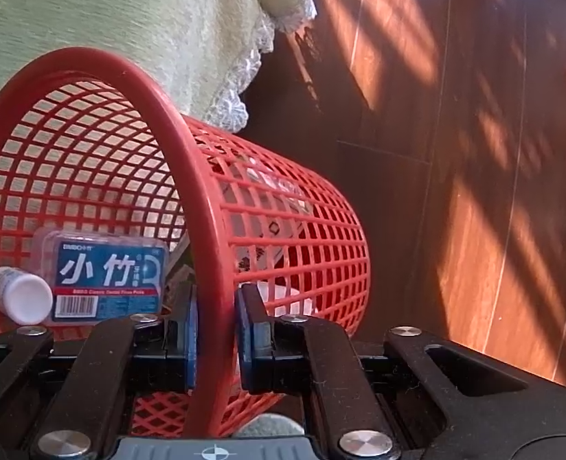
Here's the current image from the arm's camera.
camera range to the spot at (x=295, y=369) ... 92 mm
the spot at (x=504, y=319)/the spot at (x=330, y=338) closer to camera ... the spot at (x=330, y=338)
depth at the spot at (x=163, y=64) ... 322 mm
